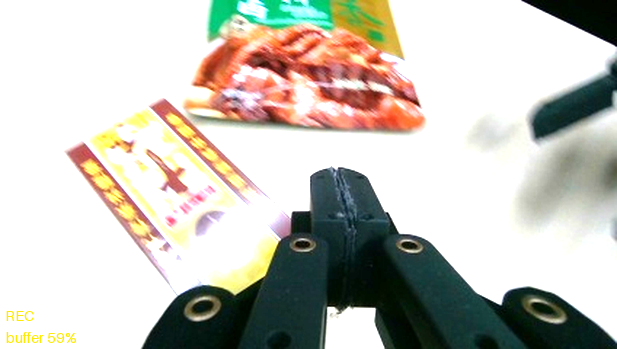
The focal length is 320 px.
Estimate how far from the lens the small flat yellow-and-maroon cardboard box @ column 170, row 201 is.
Roughly 15.1 cm
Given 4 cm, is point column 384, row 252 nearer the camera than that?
No
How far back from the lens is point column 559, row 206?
Roughly 19.7 cm
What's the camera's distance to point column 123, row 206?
Roughly 14.8 cm
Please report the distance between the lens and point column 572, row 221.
Roughly 19.2 cm
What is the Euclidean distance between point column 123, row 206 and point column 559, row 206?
Roughly 25.0 cm
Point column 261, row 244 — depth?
Roughly 14.4 cm
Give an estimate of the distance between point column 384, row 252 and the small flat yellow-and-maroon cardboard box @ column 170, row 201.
Roughly 11.6 cm
